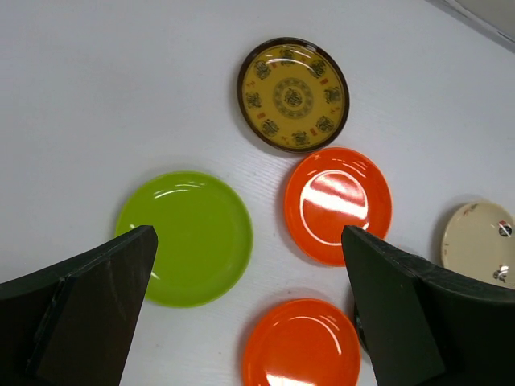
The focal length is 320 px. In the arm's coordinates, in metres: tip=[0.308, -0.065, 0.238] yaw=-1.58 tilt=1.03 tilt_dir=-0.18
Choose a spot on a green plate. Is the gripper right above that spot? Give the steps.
Green plate: pixel (197, 215)
Where the gripper would land: (205, 233)
Offset right in the picture ≈ -0.009 m
Offset up in the picture ≈ 0.020 m
Picture right, in the arm's axes = (cos(yaw), sin(yaw)) = (cos(-1.58), sin(-1.58)) = (-0.009, -1.000)
Picture up, in the arm's axes = (-sin(yaw), cos(yaw)) = (1.000, -0.009)
Move = offset right · picture right + offset up · picture up = -0.009 · (-0.009, -1.000) + 0.020 · (1.000, -0.009) = (0.020, 0.009) m
Target = tip + move = (0.308, -0.065) + (0.020, 0.009) = (0.328, -0.056) m
Distance to move = √(0.020² + 0.009²) = 0.022 m
Lined up (within 0.02 m)? 0.022 ≥ 0.02, so no
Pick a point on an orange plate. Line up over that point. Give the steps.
Orange plate: pixel (336, 189)
Where the gripper would land: (205, 233)
Offset right in the picture ≈ 0.170 m
Offset up in the picture ≈ 0.055 m
Picture right, in the arm's axes = (cos(yaw), sin(yaw)) = (cos(-1.58), sin(-1.58)) = (-0.009, -1.000)
Picture up, in the arm's axes = (-sin(yaw), cos(yaw)) = (1.000, -0.009)
Move = offset right · picture right + offset up · picture up = 0.170 · (-0.009, -1.000) + 0.055 · (1.000, -0.009) = (0.053, -0.170) m
Target = tip + move = (0.308, -0.065) + (0.053, -0.170) = (0.361, -0.235) m
Distance to move = √(0.053² + (-0.170)²) = 0.178 m
Lined up before moving (within 0.02 m)? 0.178 ≥ 0.02, so no
